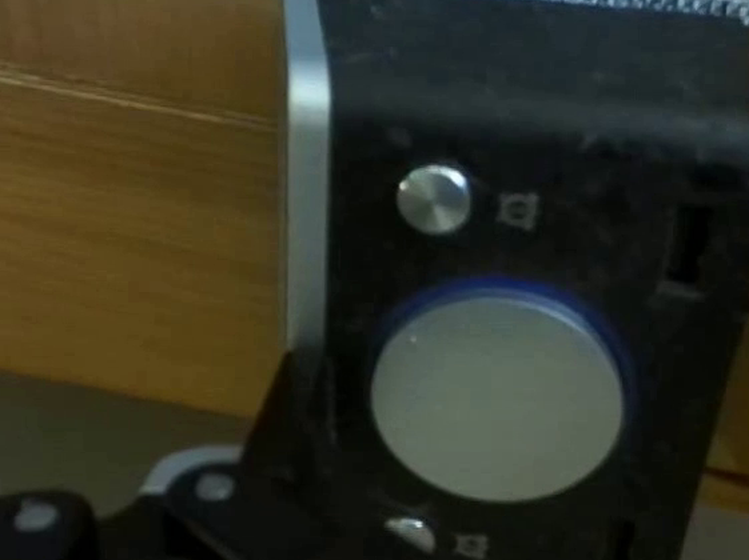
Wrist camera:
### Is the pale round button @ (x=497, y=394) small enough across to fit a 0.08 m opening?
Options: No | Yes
Yes

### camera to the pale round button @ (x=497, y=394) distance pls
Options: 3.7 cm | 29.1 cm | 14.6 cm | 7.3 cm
14.6 cm

